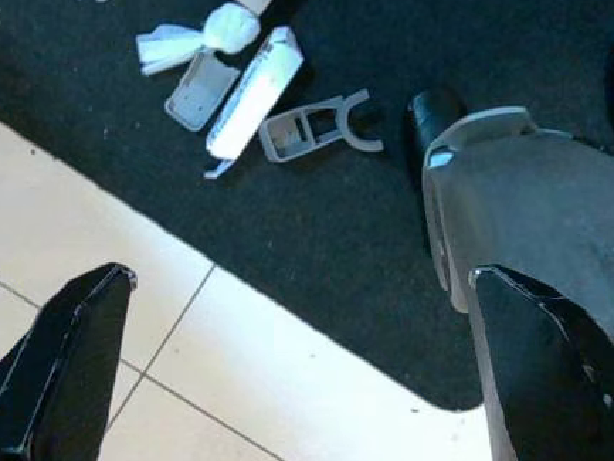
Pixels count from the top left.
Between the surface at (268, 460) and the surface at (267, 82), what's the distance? 47.4 centimeters
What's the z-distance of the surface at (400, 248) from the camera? 64.9 centimeters
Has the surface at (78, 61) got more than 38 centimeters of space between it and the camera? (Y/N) Y
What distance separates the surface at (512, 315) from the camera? 10.2 centimeters
